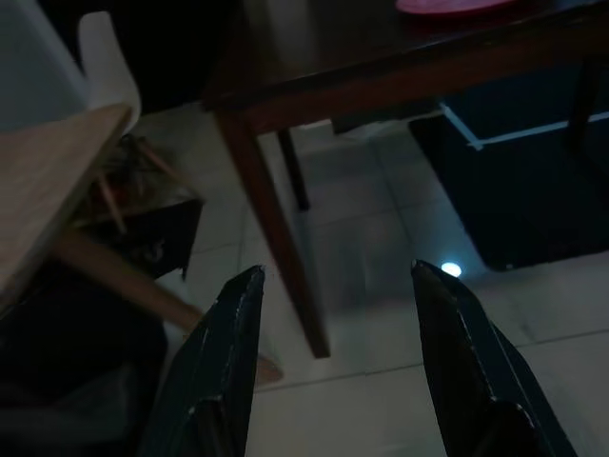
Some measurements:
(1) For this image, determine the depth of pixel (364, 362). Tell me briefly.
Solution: Maybe 90.5 cm.
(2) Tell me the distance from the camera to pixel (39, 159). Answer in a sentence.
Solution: Pixel (39, 159) sits about 47.9 cm away.
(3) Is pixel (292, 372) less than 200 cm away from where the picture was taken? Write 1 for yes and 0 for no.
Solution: 1
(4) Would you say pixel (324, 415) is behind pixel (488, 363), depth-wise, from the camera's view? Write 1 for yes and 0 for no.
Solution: 1
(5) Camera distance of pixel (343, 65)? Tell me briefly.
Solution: Depth: 49.0 cm.
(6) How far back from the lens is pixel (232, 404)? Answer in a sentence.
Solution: It's about 7.0 cm away.
